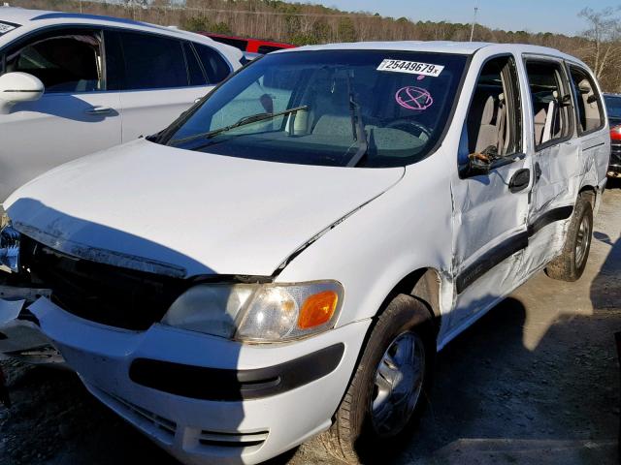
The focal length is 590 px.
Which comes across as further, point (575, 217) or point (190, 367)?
point (575, 217)

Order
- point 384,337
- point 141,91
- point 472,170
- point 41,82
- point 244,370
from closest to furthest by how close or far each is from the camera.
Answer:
1. point 244,370
2. point 384,337
3. point 472,170
4. point 41,82
5. point 141,91

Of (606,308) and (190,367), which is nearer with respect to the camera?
(190,367)

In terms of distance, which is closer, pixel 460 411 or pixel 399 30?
pixel 460 411

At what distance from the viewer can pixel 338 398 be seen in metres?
2.14

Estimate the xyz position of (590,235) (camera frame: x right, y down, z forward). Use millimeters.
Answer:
(2433, 30, 5168)

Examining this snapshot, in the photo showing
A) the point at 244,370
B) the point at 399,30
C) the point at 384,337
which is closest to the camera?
the point at 244,370

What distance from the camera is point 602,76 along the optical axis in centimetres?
3412

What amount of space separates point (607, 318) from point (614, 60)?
34959 millimetres

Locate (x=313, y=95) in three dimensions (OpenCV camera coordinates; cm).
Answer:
(2, -76, 328)

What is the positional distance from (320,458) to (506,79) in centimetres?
236

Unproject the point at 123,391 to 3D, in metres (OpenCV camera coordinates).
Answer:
(-0.64, 0.55, 2.04)

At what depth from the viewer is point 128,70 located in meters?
4.90

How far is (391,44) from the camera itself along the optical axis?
3.49 metres

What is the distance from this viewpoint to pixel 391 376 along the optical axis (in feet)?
8.22

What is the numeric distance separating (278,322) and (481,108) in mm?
2069

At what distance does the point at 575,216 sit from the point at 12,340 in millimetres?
3939

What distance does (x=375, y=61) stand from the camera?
10.7ft

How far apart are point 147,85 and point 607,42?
117ft

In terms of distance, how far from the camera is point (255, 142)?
2959 millimetres

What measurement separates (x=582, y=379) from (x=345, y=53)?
2.36m

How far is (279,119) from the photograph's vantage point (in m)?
3.13

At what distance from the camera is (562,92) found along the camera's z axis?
432 cm
